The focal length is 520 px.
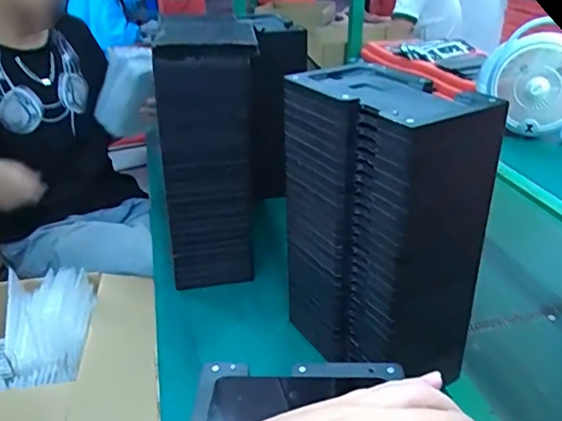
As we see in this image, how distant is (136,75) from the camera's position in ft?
3.799

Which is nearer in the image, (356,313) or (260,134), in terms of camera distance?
(356,313)

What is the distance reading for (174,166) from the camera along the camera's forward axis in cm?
66.9

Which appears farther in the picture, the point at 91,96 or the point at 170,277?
the point at 91,96

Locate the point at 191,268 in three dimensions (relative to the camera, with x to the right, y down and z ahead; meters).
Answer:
(-0.128, 0.082, 0.744)

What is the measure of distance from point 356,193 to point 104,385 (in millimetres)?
861

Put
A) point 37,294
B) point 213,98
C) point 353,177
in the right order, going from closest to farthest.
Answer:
point 353,177 → point 213,98 → point 37,294

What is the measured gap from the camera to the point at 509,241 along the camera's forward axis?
95.2 centimetres

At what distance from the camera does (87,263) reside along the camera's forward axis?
1114 mm

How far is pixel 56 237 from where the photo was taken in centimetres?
118.9

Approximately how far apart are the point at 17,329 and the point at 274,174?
56.2 centimetres

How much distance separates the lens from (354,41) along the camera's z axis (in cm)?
201.0

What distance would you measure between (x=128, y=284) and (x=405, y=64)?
114.8 centimetres

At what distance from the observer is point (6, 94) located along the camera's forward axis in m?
1.071

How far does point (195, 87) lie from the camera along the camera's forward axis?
62.5cm

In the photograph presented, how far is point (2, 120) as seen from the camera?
3.891 ft

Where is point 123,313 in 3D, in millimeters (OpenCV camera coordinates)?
(-322, 211, 1072)

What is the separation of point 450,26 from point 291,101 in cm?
233.4

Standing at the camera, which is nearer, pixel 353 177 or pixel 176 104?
pixel 353 177

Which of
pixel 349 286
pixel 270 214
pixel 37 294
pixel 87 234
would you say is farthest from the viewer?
pixel 87 234

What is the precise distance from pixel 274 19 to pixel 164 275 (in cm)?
54.8

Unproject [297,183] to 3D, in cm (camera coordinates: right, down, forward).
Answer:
(1.8, -3.0, 56.5)

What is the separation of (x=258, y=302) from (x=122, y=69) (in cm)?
68.0
